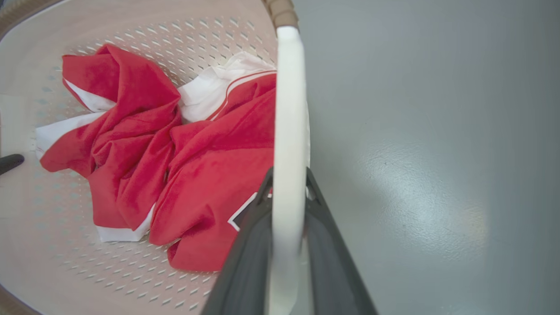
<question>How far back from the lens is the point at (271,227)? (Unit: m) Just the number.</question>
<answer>0.071</answer>
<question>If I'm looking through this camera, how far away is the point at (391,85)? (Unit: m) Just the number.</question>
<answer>0.196</answer>
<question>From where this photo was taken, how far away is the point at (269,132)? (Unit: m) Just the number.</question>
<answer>0.177</answer>
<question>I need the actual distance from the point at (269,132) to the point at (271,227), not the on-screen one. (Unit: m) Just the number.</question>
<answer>0.114</answer>
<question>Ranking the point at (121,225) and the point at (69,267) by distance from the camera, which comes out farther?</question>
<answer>point at (121,225)</answer>
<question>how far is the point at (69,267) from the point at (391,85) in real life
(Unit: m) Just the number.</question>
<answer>0.337</answer>
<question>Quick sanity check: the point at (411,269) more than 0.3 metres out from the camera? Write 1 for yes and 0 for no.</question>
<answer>0</answer>
